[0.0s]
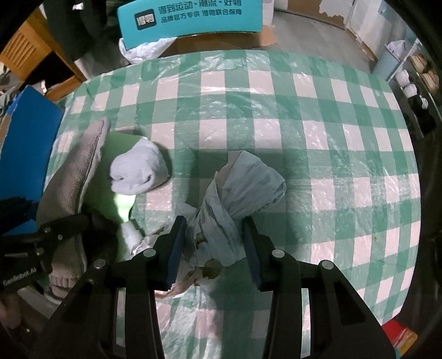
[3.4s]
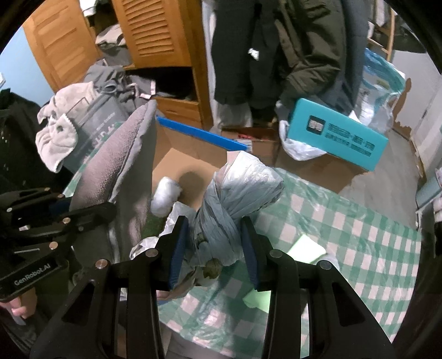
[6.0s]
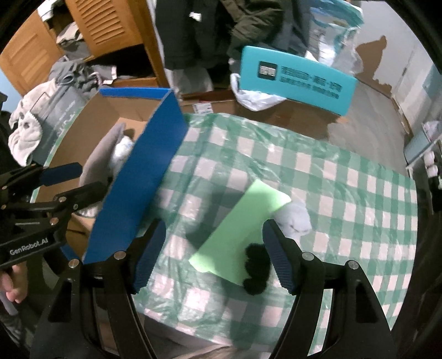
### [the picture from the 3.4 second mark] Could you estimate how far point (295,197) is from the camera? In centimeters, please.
Point (295,197) has a depth from the camera of 33.1 cm.

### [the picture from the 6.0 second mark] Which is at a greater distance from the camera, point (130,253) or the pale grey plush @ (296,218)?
Between point (130,253) and the pale grey plush @ (296,218), the one lying at greater depth is the pale grey plush @ (296,218).

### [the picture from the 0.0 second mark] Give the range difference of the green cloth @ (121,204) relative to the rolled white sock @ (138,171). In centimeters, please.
The distance from the camera to the green cloth @ (121,204) exceeds that to the rolled white sock @ (138,171) by 3.7 cm.

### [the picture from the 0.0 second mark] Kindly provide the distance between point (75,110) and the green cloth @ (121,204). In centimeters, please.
distance from point (75,110) to the green cloth @ (121,204) is roughly 19.3 cm

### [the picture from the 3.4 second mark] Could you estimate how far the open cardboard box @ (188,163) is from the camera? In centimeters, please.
The open cardboard box @ (188,163) lies at roughly 41.4 cm from the camera.

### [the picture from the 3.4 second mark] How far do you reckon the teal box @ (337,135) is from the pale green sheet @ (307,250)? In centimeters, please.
In the real scene, the teal box @ (337,135) and the pale green sheet @ (307,250) are separated by 34.5 cm, point to point.

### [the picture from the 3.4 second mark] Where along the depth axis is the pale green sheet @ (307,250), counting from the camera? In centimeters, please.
The depth at the pale green sheet @ (307,250) is 28.2 cm.

